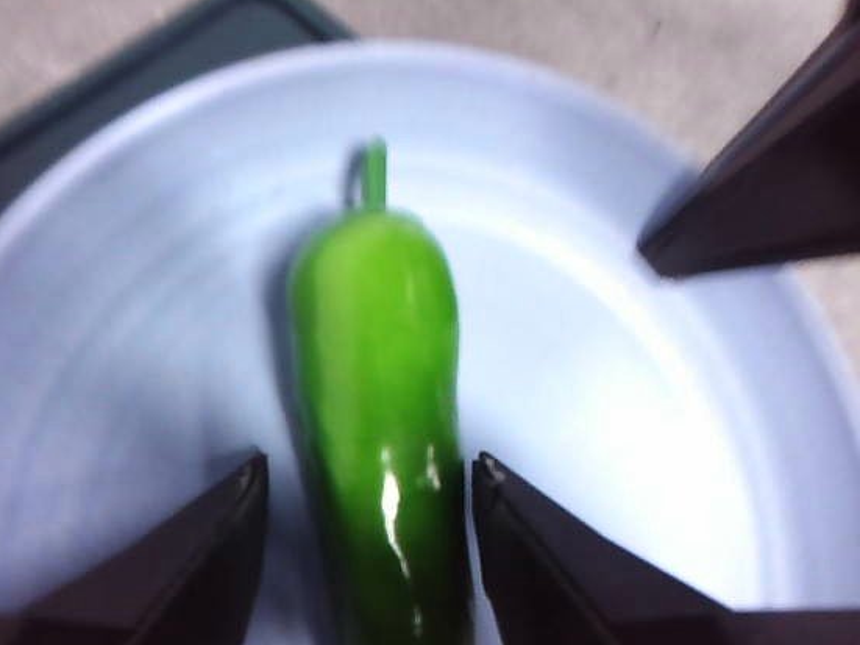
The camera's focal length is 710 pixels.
**gripper-frame offset to the pepper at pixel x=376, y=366?
A: 0.1 cm to the right, 2.3 cm down, 0.1 cm back
B: 0.1 cm to the right, 2.3 cm up, 0.1 cm back**
B

**does the gripper's pointing line pass within 4 cm of the plate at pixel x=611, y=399
A: Yes
B: No**
B

**How much more must the gripper move forward for its fingers to be level with the plate?
A: 4.6 cm
B: 13.8 cm
C: 8.0 cm
D: 2.7 cm**
A

